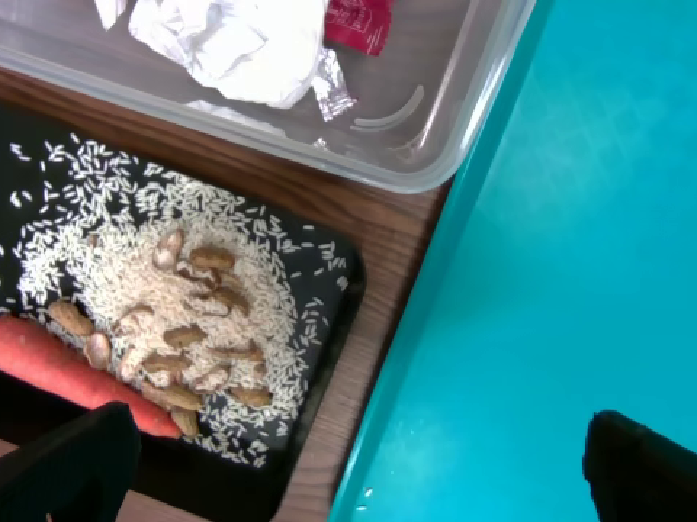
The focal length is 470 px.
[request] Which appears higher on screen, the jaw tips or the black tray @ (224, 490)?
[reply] the jaw tips
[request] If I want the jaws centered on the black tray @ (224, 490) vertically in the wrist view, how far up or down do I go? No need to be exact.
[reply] down: 186 mm
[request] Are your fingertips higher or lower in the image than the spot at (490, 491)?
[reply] higher
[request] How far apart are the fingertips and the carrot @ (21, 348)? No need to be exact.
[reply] 274 mm
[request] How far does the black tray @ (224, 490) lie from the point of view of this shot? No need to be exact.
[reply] 294 mm
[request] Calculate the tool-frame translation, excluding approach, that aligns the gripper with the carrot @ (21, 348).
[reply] left: 204 mm, down: 96 mm
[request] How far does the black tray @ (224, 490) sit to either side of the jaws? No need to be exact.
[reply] left: 87 mm
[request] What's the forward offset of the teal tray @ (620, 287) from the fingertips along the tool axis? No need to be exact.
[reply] 156 mm
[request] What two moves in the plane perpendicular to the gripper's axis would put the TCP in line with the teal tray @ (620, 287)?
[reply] right: 142 mm, down: 54 mm
